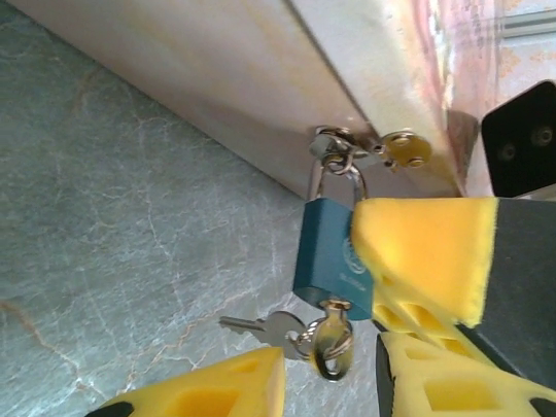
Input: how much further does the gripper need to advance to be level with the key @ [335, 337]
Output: about 0.3 in
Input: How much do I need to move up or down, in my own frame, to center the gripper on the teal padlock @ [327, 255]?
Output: up 0.6 in
